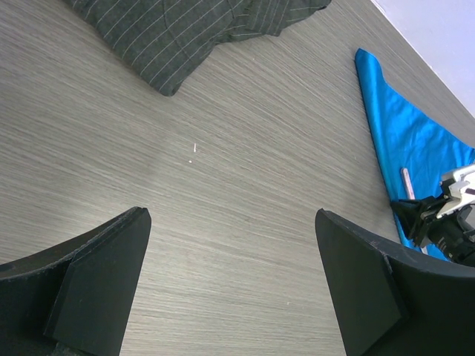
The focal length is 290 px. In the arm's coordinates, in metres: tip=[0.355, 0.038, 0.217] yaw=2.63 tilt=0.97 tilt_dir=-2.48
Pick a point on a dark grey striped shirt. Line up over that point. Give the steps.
Dark grey striped shirt: at (162, 37)
Going straight down, the gripper lands at: (142, 193)
Offset right in the picture ≈ 0.009 m
Offset up in the picture ≈ 0.156 m
Picture right, in the arm's axes = (cos(yaw), sin(yaw)) = (cos(2.63), sin(2.63)) = (-0.872, 0.490)
Picture up, in the arm's axes = (-sin(yaw), cos(yaw)) = (-0.490, -0.872)
Move = offset right × picture right + offset up × picture up = 0.009 × (-0.872, 0.490) + 0.156 × (-0.490, -0.872) = (-0.084, -0.132) m
Target = tip + move = (0.355, 0.038) + (-0.084, -0.132) = (0.271, -0.094) m
Distance to move = √((-0.084)² + (-0.132)²) = 0.156 m
Lined up to begin with (within 0.02 m)? 0.156 ≥ 0.02, so no
